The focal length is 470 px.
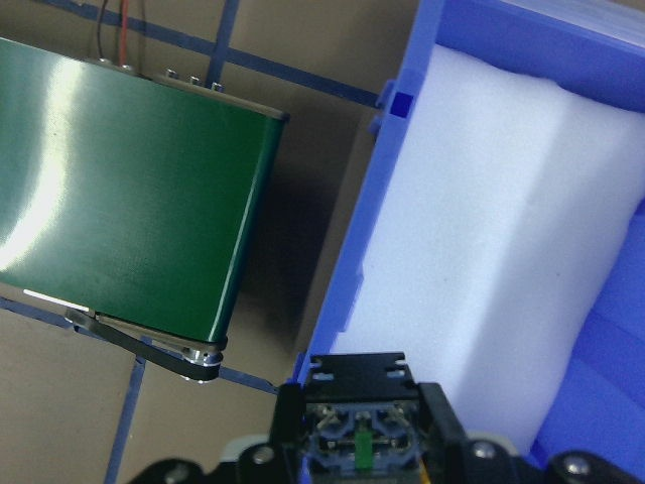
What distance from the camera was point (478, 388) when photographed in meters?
0.345

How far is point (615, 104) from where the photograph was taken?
31.0 cm

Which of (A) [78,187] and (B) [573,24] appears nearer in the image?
(B) [573,24]

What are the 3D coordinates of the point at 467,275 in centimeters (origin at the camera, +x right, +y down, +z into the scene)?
(10.1, 2.3, 33.1)

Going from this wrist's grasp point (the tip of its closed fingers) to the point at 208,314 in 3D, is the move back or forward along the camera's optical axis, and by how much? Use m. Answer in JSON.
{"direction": "forward", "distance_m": 0.139}

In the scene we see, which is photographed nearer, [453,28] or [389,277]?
[453,28]

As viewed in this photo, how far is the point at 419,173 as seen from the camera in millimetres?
319

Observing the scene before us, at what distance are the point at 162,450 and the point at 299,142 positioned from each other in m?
0.283

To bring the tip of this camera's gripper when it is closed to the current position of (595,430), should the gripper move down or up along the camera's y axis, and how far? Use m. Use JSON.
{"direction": "down", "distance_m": 0.061}

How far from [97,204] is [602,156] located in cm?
32.9

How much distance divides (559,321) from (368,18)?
0.835 feet

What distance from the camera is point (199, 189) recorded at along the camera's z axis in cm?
28.7

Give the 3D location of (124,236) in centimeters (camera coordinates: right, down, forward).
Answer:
(-12.5, -0.5, 29.2)

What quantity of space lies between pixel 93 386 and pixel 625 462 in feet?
1.269

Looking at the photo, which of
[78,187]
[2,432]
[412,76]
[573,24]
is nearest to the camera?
[412,76]

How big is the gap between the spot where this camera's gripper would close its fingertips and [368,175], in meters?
0.103

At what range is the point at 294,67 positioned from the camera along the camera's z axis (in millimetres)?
339

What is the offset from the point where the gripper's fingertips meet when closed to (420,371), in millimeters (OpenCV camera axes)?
(59, 36, 185)

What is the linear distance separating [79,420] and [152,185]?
240 mm

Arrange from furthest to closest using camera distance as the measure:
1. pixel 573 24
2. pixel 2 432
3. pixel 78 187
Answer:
pixel 2 432, pixel 78 187, pixel 573 24

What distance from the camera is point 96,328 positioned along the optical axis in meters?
0.304

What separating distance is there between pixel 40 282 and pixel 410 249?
244 mm

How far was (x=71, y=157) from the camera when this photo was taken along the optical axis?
0.287 meters

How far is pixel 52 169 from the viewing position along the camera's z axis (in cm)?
28.9

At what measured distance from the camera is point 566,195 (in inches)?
12.51

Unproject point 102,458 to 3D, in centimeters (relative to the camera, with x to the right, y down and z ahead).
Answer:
(-19.1, 18.5, 40.2)
